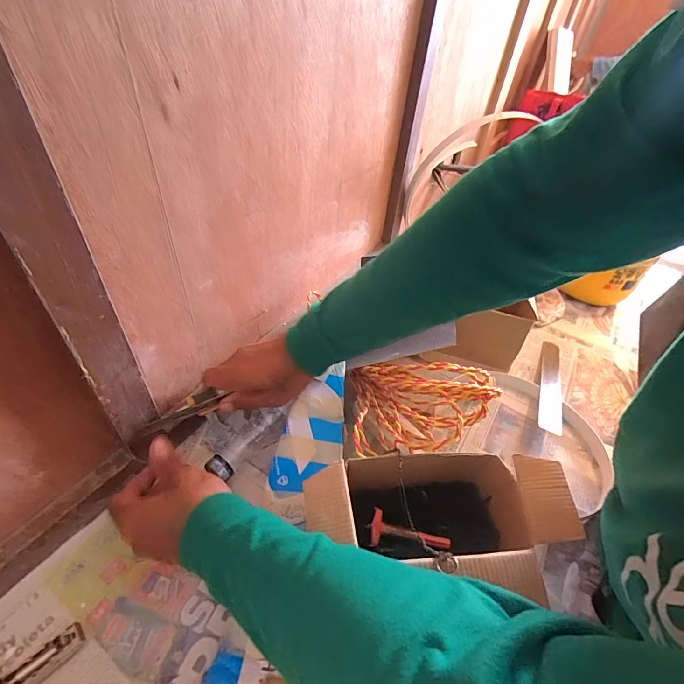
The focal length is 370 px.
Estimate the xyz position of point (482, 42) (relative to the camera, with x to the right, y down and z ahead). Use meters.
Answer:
(0.282, -0.602, 0.741)

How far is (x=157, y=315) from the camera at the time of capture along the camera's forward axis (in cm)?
36.1

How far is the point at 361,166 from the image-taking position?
1.828 feet

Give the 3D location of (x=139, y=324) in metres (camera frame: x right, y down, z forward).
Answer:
(-0.190, -0.017, 0.347)

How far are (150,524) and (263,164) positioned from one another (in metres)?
0.363

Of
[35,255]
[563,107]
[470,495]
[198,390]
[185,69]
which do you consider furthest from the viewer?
[563,107]

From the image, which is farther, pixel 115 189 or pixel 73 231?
pixel 115 189

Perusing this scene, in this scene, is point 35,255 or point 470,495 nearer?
point 35,255

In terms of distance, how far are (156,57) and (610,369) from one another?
715 millimetres

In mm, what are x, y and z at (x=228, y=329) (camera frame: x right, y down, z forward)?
(-142, -15, 462)

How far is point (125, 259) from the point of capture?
308mm

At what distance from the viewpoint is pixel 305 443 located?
1.331 ft

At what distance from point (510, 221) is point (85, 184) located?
0.311 m

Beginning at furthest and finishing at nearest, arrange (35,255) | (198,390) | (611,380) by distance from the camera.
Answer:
(611,380)
(198,390)
(35,255)

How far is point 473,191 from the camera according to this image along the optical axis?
0.297m

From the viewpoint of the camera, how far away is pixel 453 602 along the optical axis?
7.67 inches

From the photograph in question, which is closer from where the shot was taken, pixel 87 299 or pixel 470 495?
pixel 87 299

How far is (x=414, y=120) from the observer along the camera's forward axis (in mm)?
604

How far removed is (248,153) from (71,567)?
0.427 meters

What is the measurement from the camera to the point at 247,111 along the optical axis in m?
0.344

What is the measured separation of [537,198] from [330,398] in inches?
11.25

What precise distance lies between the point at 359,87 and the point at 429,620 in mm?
535

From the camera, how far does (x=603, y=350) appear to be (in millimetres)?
642
